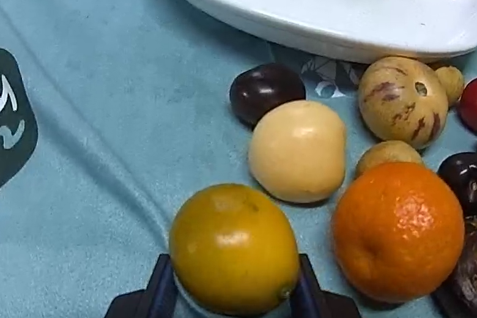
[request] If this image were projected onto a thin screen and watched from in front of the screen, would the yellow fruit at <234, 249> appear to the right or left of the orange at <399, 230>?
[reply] Left.
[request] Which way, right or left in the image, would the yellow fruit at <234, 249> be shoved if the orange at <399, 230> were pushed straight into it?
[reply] Left.
